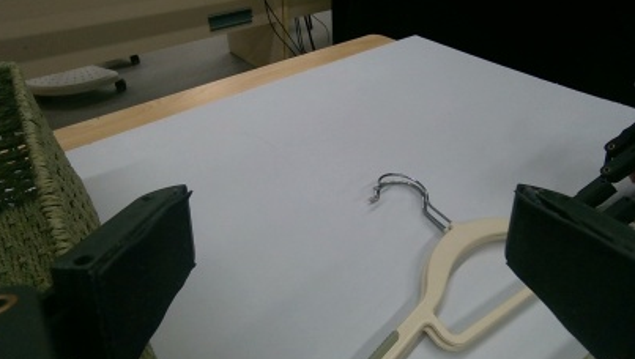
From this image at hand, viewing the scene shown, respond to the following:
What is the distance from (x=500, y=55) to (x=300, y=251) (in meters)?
0.944

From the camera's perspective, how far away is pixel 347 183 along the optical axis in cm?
34.5

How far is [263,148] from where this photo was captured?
0.386 m

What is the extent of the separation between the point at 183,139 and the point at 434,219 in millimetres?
288

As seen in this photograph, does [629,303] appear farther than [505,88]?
No

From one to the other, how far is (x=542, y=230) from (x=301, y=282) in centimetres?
20.3

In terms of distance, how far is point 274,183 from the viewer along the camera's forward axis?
0.343 m

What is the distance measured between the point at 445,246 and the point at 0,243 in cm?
36.2

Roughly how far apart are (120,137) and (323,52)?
0.399 metres

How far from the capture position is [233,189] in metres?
0.335

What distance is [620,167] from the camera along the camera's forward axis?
295 millimetres

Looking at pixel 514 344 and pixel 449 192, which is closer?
pixel 514 344

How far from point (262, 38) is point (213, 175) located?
1665 mm

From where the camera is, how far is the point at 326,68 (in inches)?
21.70

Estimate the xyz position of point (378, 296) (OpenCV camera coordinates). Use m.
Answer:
(0.045, 0.086, 0.252)

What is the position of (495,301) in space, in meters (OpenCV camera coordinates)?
(0.131, 0.090, 0.251)

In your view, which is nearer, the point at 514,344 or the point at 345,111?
the point at 514,344

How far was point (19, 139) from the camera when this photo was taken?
286 millimetres

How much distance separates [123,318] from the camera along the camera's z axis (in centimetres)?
6.3

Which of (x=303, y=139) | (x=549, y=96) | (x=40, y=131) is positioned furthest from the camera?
(x=549, y=96)

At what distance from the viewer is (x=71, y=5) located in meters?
1.124

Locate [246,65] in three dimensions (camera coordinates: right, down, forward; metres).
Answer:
(-0.417, -0.671, 1.996)

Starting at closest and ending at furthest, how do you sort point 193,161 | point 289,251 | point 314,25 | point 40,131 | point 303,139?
1. point 40,131
2. point 289,251
3. point 193,161
4. point 303,139
5. point 314,25
